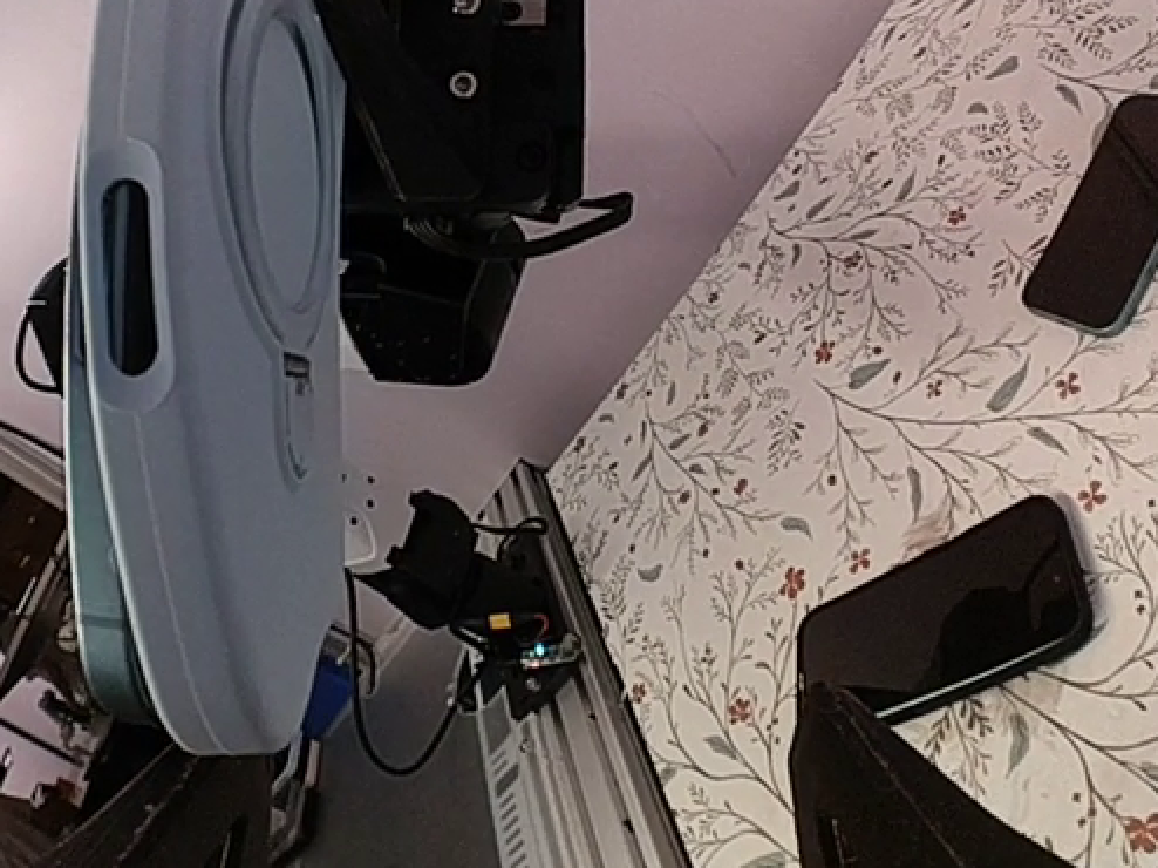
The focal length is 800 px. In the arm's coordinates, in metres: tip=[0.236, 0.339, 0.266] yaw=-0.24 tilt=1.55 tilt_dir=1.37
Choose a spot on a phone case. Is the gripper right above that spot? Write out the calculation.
Phone case: at (200, 484)
Where the gripper would land: (529, 748)
Error right in the image ≈ 0.009 m (measured parallel to the ground, though from here the point appears left of the landing spot)
Error up in the image ≈ 0.006 m
Image right, in the arm's axes = (cos(yaw), sin(yaw)) = (cos(-0.24), sin(-0.24)) = (0.971, -0.238)
Image up, in the arm's axes = (-sin(yaw), cos(yaw)) = (0.238, 0.971)
Move = error right × image right + error up × image up = 0.009 × (0.971, -0.238) + 0.006 × (0.238, 0.971) = (0.010, 0.004) m
New position = tip + move = (0.236, 0.339) + (0.010, 0.004) = (0.246, 0.343) m
Length of the move = √(0.010² + 0.004²) = 0.011 m
Lined up (within 0.02 m)? 0.011 < 0.02, so yes
